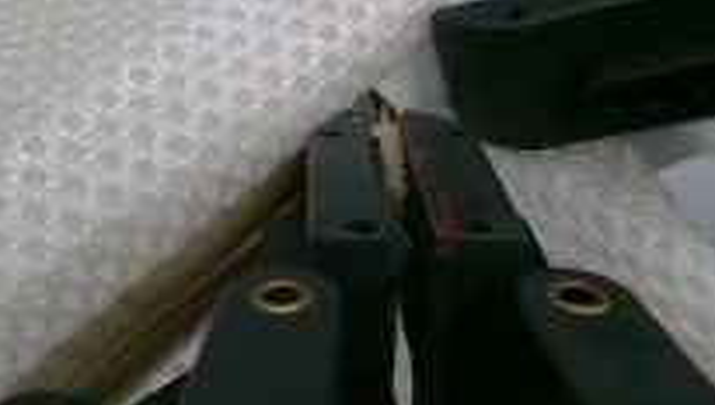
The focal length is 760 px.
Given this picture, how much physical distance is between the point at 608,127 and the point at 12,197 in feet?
0.264

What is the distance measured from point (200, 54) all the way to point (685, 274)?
69mm

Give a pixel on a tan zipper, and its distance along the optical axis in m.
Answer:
[183,295], 0.091 m

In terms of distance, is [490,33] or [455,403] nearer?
[455,403]

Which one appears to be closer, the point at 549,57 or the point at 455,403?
the point at 455,403

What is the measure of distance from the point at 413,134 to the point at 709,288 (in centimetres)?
4.3

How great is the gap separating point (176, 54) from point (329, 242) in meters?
0.037

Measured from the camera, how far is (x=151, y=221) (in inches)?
3.37

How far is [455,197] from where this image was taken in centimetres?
8.1

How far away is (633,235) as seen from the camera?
0.344 ft

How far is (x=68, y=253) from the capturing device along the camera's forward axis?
8.3 centimetres

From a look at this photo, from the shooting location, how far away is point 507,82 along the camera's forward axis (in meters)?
0.111

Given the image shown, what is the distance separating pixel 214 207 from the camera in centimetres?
8.9

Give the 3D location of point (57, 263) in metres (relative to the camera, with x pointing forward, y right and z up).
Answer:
(0.083, -0.033, -0.007)

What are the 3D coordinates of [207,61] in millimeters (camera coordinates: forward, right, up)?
(93, -19, 18)

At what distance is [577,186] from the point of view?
10.7cm

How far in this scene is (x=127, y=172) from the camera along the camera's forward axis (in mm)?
86

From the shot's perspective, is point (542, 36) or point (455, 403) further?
point (542, 36)
